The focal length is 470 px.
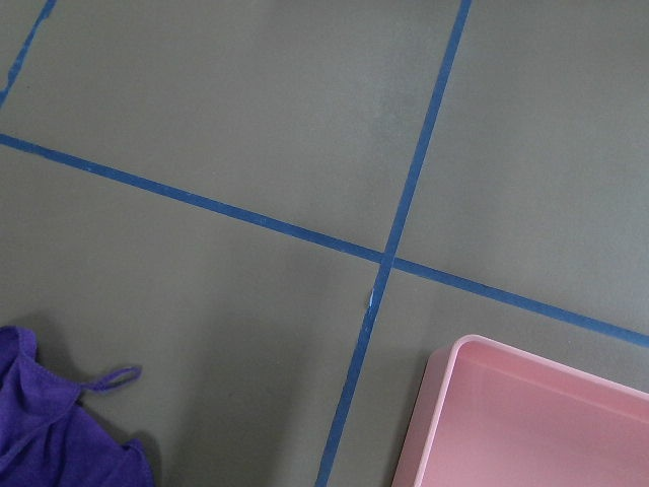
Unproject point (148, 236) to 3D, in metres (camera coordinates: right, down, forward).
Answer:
(-0.160, -0.005, 0.425)

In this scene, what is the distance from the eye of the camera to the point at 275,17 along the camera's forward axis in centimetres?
47.2

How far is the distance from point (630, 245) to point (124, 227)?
0.460 meters

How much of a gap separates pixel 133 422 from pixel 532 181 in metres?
0.413

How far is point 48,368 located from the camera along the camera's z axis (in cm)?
40.0

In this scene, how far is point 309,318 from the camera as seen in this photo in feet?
1.345

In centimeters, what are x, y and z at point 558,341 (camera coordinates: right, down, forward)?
(20.2, 8.6, 40.6)

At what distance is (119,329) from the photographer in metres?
0.408

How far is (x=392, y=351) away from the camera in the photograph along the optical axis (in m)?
0.404

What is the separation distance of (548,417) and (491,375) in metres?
0.056

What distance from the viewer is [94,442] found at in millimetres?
379

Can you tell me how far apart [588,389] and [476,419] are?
0.090 metres

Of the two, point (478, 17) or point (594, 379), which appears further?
point (478, 17)

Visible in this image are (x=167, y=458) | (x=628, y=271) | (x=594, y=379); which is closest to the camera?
(x=594, y=379)

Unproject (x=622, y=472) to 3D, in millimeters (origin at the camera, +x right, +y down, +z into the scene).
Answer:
(243, 189, 382)

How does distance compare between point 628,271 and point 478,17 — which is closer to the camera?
point 628,271

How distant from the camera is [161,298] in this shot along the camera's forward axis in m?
0.413

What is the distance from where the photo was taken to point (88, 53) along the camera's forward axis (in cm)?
46.3

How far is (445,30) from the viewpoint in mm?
470

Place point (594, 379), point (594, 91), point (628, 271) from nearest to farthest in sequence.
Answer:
point (594, 379)
point (628, 271)
point (594, 91)

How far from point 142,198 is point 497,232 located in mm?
326

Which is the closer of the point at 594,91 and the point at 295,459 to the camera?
the point at 295,459

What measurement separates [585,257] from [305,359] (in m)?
0.267
